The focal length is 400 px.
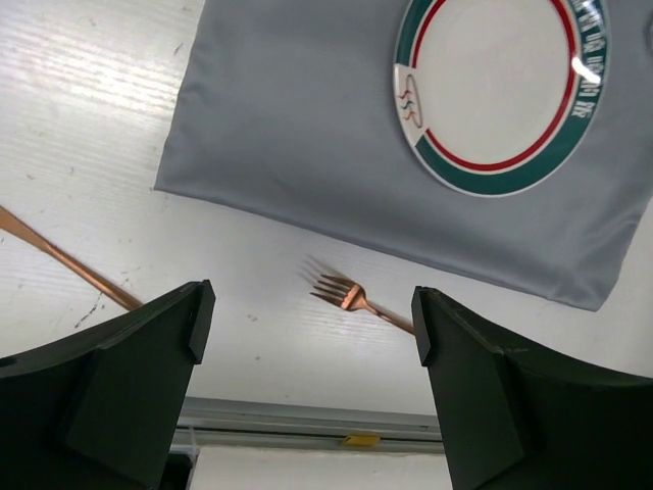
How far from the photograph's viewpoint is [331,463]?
0.404m

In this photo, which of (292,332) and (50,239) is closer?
(50,239)

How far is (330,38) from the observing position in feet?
0.962

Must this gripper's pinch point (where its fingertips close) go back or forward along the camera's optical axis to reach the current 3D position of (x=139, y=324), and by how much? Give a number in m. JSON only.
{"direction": "back", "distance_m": 0.048}

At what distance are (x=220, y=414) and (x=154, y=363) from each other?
0.286 metres

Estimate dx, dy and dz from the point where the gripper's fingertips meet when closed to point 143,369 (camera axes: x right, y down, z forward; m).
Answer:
(-0.041, 0.014, -0.047)

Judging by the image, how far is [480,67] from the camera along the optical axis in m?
0.328

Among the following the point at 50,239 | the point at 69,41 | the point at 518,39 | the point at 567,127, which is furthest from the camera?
the point at 567,127

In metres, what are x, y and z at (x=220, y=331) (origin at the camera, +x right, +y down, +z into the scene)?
(-0.090, 0.070, 0.340)

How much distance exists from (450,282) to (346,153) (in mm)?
166

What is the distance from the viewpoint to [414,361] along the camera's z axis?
0.406 meters

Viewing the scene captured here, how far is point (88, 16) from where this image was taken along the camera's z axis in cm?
25.3

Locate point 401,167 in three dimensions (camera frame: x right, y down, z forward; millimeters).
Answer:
(63, -68, 336)

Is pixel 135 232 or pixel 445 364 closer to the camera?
pixel 445 364

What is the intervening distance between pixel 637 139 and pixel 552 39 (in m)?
0.146

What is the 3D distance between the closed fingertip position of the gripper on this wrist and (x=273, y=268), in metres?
0.191

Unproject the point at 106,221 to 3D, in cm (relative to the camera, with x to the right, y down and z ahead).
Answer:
(-16.0, -2.0, 29.0)

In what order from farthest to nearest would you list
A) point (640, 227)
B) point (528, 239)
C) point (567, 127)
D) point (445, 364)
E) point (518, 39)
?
1. point (640, 227)
2. point (528, 239)
3. point (567, 127)
4. point (518, 39)
5. point (445, 364)

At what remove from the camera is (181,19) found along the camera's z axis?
0.875ft

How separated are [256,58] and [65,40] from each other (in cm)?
12.1

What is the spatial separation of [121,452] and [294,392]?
300 millimetres

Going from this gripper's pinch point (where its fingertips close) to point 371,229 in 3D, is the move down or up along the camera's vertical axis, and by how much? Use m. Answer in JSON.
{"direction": "up", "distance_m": 0.033}

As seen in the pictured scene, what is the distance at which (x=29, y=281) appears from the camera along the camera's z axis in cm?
28.8

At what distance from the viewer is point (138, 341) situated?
0.099 metres

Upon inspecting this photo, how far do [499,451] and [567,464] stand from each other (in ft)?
0.066

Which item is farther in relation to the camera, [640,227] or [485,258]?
[640,227]

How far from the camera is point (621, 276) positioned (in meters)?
0.452
